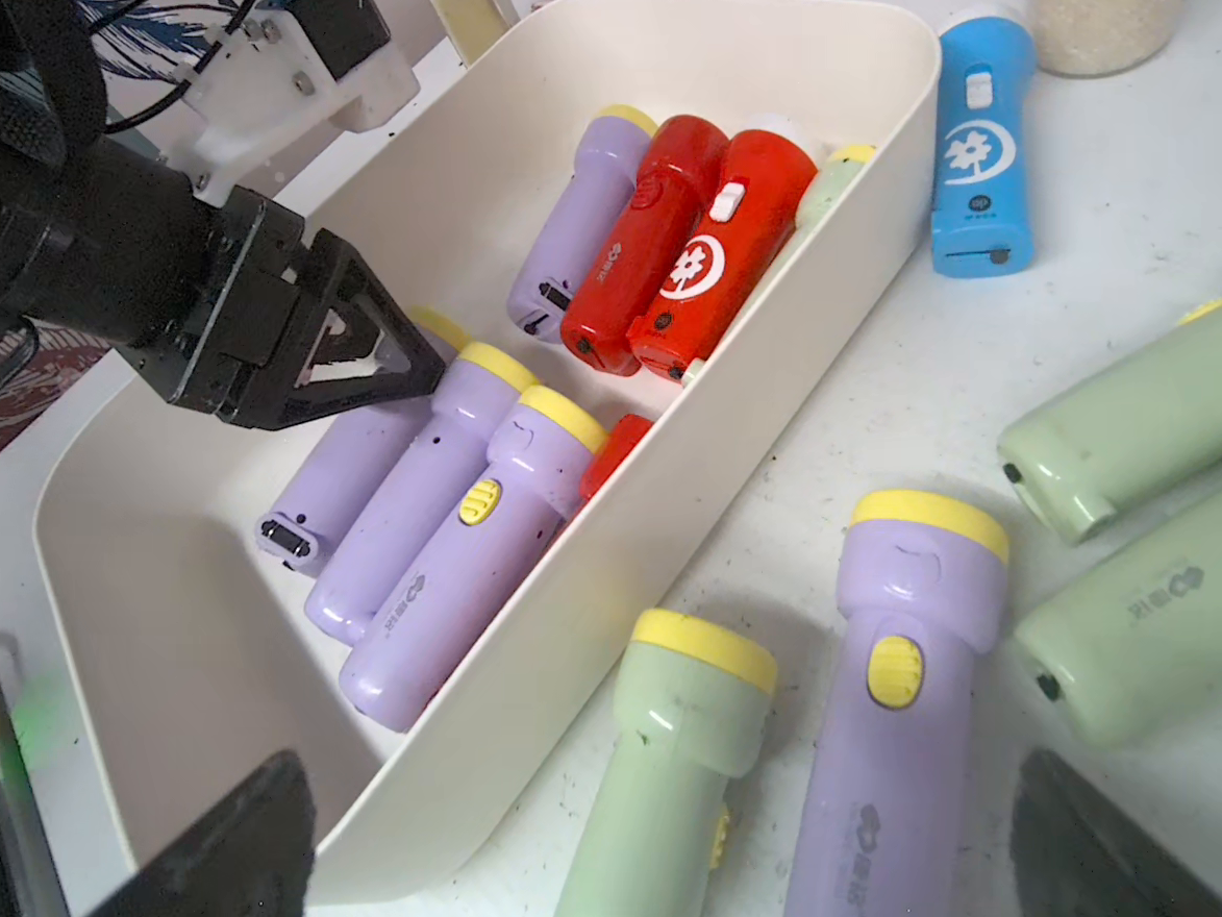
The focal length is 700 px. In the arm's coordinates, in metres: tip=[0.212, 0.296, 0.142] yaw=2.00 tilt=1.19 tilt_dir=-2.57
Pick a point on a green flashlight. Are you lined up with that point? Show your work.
Green flashlight: pixel (666, 797)
Spot straight below the gripper: (797, 891)
Error right in the picture ≈ -0.033 m
Error up in the picture ≈ 0.019 m
Picture right, in the arm's axes = (cos(yaw), sin(yaw)) = (cos(2.00), sin(2.00)) = (-0.416, 0.909)
Picture up, in the arm's axes = (-sin(yaw), cos(yaw)) = (-0.909, -0.416)
Move = error right * picture right + error up * picture up = -0.033 * (-0.416, 0.909) + 0.019 * (-0.909, -0.416) = (-0.004, -0.038) m
Goal = tip + move = (0.212, 0.296) + (-0.004, -0.038) = (0.208, 0.258) m
Length of the move = sqrt((-0.004)^2 + (-0.038)^2) = 0.038 m
Lined up (within 0.02 m)? 0.038 >= 0.02, so no
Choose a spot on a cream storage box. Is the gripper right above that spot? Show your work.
Cream storage box: pixel (804, 256)
Spot straight below the gripper: (797, 891)
Error right in the picture ≈ 0.027 m
Error up in the picture ≈ 0.150 m
Picture right, in the arm's axes = (cos(yaw), sin(yaw)) = (cos(2.00), sin(2.00)) = (-0.416, 0.909)
Picture up, in the arm's axes = (-sin(yaw), cos(yaw)) = (-0.909, -0.416)
Move = error right * picture right + error up * picture up = 0.027 * (-0.416, 0.909) + 0.150 * (-0.909, -0.416) = (-0.148, -0.038) m
Goal = tip + move = (0.212, 0.296) + (-0.148, -0.038) = (0.064, 0.258) m
Length of the move = sqrt((-0.148)^2 + (-0.038)^2) = 0.153 m
Lined up (within 0.02 m)? 0.153 >= 0.02, so no
